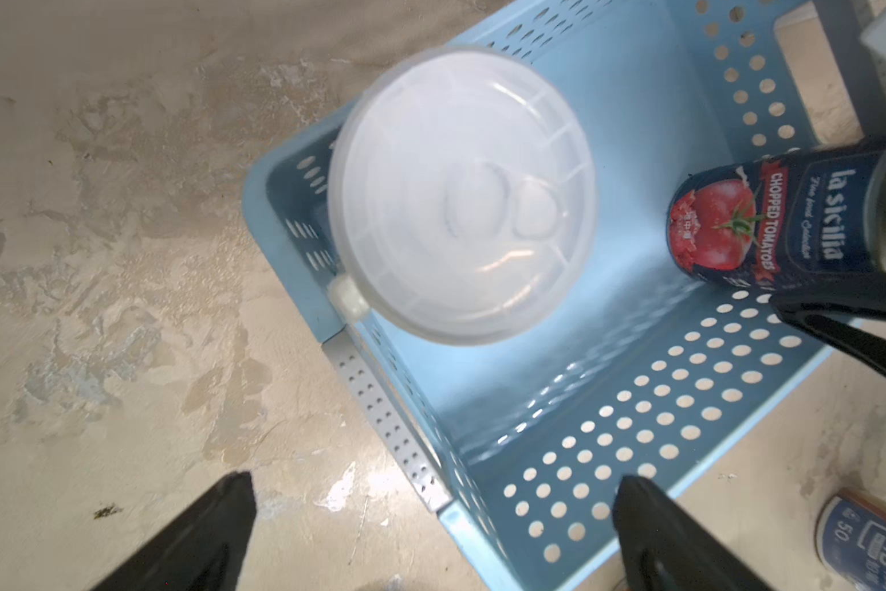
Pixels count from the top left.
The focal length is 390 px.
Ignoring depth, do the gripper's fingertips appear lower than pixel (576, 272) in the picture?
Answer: Yes.
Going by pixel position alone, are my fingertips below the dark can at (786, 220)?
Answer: Yes.
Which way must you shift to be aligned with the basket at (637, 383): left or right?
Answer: Right.
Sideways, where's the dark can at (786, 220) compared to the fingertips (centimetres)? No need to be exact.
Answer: 18 centimetres right.
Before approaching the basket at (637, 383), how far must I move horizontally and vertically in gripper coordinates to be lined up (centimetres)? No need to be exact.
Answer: 13 centimetres right, 8 centimetres down.
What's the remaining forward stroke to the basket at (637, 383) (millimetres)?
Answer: 127 millimetres.
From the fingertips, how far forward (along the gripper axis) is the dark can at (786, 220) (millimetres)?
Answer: 126 millimetres.
